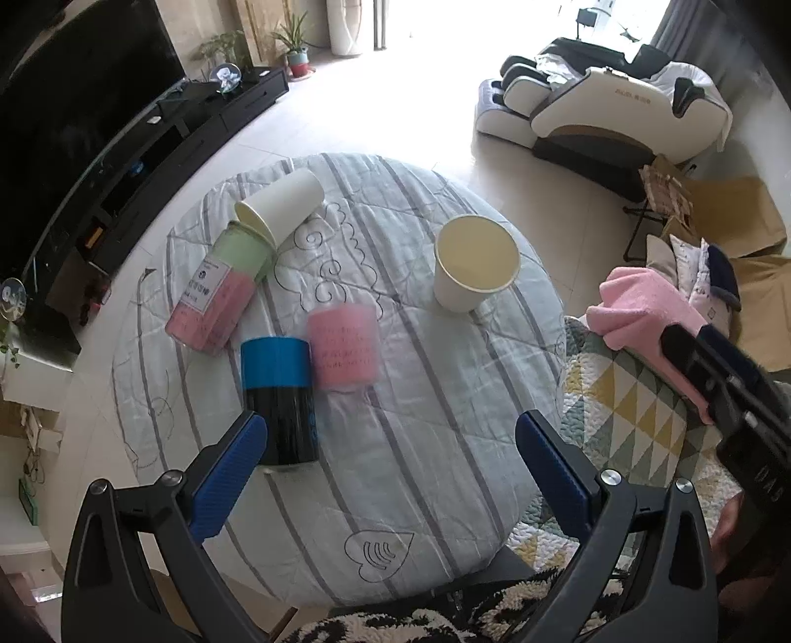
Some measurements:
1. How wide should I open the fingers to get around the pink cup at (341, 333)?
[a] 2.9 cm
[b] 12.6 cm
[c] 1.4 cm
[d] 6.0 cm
[d] 6.0 cm
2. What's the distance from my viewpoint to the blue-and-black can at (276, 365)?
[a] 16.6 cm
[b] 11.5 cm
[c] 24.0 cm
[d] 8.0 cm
[c] 24.0 cm
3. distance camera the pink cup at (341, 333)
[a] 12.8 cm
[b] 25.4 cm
[b] 25.4 cm
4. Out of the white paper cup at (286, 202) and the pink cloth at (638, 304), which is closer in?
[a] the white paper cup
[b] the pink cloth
[a] the white paper cup
